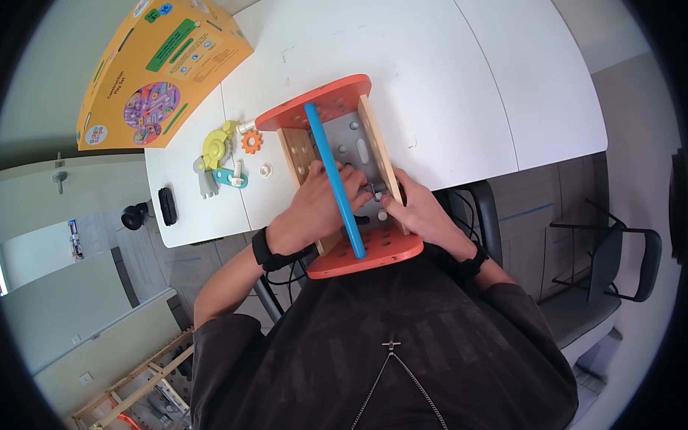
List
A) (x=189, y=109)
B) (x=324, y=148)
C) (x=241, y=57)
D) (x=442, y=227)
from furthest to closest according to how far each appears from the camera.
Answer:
(x=189, y=109)
(x=241, y=57)
(x=442, y=227)
(x=324, y=148)

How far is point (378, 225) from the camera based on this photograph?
41.8 centimetres

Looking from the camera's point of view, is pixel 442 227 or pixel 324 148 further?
pixel 442 227

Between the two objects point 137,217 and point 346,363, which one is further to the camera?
point 137,217

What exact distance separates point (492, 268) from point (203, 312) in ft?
1.597

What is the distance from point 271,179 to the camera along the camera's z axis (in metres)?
0.467

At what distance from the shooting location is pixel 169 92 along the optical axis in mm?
348

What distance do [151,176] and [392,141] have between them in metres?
0.751

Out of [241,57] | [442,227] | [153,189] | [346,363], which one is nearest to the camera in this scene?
[346,363]

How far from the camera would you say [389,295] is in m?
0.345

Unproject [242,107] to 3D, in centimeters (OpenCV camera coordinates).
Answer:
(-23.4, -24.7, 44.8)

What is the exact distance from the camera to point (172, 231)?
57.5cm

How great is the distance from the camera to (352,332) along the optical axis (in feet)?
0.911

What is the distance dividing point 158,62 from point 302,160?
36.5cm

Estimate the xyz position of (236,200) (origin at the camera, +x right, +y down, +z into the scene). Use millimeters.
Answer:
(-255, -33, 499)

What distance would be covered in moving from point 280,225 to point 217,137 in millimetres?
296

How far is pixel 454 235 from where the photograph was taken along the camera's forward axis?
323 mm

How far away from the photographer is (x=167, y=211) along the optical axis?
54.2 cm

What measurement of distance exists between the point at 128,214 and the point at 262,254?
7.183 ft

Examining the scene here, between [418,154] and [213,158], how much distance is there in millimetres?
440

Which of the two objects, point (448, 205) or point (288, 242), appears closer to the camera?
point (288, 242)

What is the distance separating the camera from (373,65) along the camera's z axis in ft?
1.243

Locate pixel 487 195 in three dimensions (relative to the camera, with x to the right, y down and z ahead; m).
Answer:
(0.286, -0.037, 0.390)
